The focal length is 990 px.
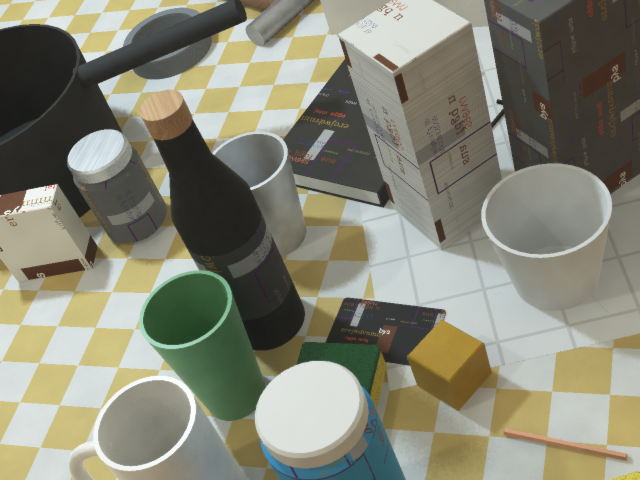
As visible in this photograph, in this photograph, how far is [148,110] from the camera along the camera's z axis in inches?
25.13

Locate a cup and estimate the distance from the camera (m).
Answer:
(211, 356), 0.677 m

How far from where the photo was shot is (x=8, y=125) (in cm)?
107.4

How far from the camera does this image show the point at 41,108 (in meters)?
1.072

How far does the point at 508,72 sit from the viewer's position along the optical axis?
71.9 centimetres

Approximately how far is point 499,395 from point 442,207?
0.516 ft

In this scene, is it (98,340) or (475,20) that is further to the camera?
(475,20)

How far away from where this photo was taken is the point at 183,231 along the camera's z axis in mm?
691

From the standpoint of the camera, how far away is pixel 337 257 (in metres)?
0.828

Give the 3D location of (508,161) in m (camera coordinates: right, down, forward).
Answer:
(0.161, -0.067, 0.848)

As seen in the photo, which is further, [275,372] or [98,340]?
[98,340]

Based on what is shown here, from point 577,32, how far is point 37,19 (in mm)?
784

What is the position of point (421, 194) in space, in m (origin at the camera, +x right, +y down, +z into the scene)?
(0.078, -0.035, 0.764)

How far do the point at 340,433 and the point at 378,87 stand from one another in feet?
0.911

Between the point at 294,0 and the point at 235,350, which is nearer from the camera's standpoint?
the point at 235,350

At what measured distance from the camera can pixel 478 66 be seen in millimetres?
711

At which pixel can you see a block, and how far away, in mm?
(450, 364), 679 mm

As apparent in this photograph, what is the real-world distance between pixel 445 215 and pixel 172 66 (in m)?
0.416

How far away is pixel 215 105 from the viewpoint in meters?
1.015
